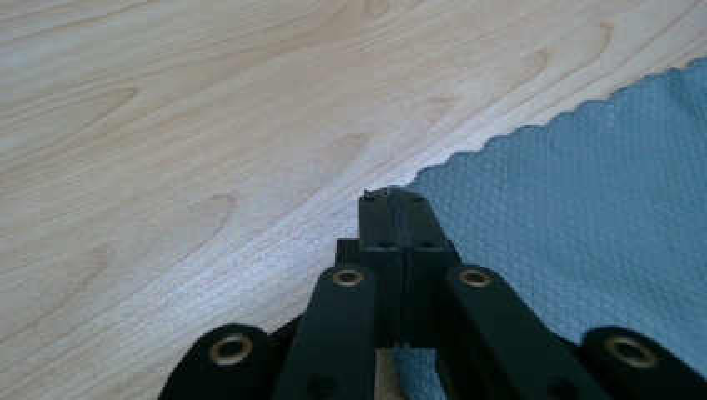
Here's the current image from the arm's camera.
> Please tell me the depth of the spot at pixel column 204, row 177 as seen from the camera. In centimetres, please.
12.5
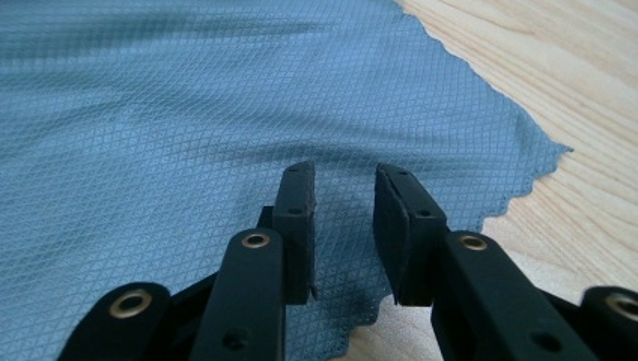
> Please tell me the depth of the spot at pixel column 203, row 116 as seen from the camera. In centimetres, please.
12.4
